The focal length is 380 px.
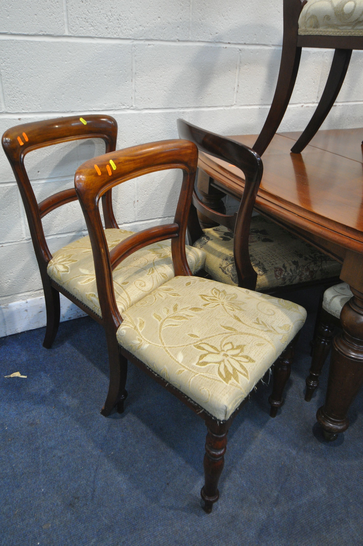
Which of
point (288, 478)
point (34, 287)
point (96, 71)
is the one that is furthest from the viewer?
point (34, 287)

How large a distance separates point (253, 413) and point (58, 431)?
0.63 m

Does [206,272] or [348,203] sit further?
[206,272]

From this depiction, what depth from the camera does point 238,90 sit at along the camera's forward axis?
1.58 metres

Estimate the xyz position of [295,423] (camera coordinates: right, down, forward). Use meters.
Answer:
(0.37, 0.49, 1.24)

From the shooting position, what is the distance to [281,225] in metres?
1.09

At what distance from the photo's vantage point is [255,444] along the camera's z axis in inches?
45.9

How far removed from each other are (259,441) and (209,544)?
0.33 meters

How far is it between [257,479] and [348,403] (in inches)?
13.2

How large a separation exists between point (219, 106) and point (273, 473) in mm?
1353

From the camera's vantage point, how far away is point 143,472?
1.08 meters

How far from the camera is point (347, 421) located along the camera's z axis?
1123 millimetres

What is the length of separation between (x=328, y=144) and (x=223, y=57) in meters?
0.55

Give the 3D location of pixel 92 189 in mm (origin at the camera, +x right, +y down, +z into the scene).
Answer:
(-188, -177, 805)

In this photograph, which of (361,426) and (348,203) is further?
(361,426)

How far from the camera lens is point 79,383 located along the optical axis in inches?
53.1

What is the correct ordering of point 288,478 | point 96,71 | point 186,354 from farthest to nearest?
point 96,71, point 288,478, point 186,354

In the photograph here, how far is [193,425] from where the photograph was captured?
48.1 inches

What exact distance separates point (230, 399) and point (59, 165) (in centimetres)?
103

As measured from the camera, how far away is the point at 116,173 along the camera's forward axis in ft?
2.78

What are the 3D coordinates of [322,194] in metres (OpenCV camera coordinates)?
(0.39, -0.22, 1.06)

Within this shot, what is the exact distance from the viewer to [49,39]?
3.89ft
